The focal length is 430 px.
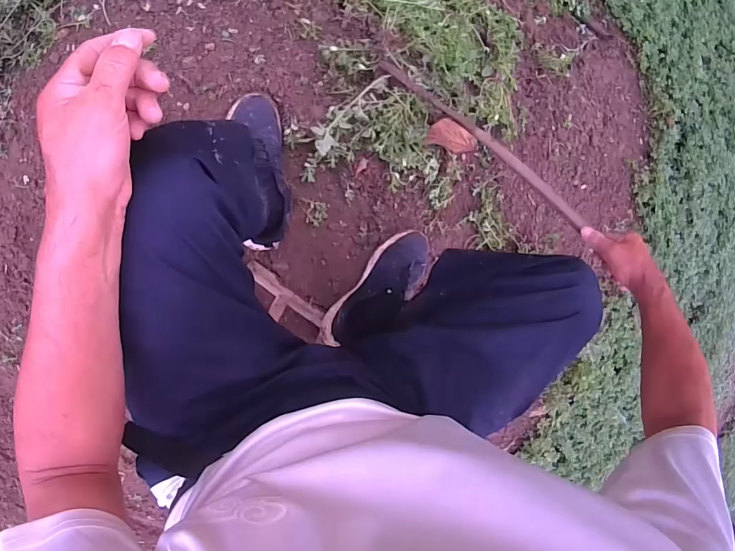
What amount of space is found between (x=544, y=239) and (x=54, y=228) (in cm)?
97.4

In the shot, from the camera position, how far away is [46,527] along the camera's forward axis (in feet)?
0.592

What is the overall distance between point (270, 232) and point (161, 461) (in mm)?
406

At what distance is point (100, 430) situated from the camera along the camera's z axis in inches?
10.13

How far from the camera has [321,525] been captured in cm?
21.1

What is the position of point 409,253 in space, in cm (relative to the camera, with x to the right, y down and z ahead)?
(7.9, -4.1, 80.1)

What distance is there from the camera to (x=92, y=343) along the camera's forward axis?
247 mm

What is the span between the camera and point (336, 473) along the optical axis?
27.3cm

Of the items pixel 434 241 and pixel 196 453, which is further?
pixel 434 241

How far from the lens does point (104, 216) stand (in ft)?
0.738

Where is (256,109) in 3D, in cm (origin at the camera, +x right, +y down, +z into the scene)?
(-17.6, -28.1, 66.4)

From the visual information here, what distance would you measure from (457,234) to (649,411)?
56.7 centimetres

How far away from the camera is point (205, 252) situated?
311 millimetres

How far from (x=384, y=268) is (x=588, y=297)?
15.51 inches

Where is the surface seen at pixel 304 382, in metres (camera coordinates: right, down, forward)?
(-0.063, 0.107, 0.418)

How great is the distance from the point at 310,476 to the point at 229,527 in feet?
0.256

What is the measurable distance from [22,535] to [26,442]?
74 mm

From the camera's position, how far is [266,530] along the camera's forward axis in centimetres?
20.3

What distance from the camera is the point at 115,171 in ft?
0.704
